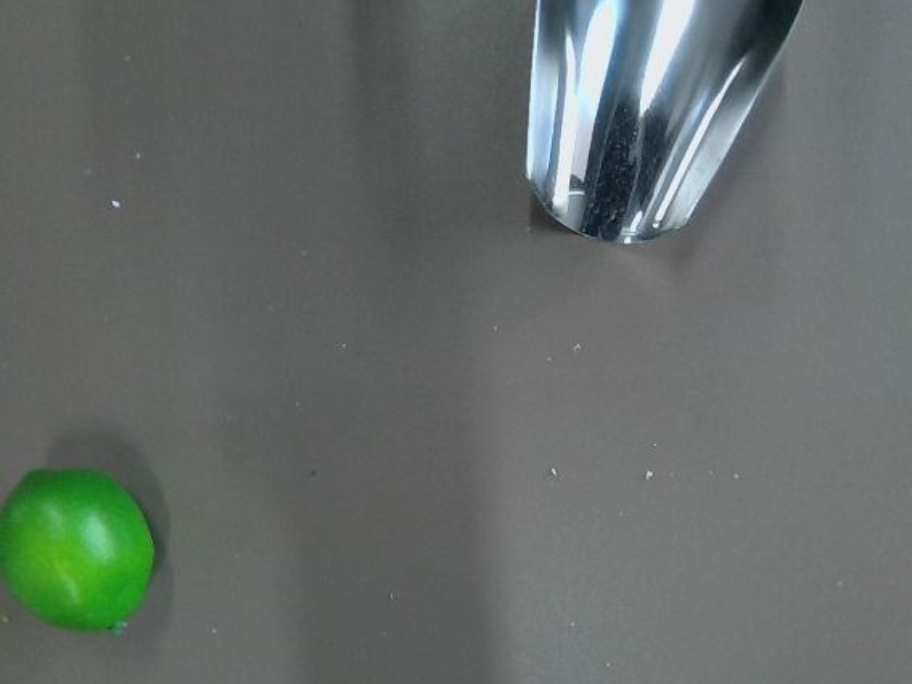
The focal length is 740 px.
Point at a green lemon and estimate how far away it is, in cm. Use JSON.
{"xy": [76, 543], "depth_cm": 29.4}
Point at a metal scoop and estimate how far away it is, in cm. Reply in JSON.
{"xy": [649, 79], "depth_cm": 28.8}
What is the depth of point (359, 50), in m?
0.316
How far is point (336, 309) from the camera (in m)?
0.323
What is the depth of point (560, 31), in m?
0.284
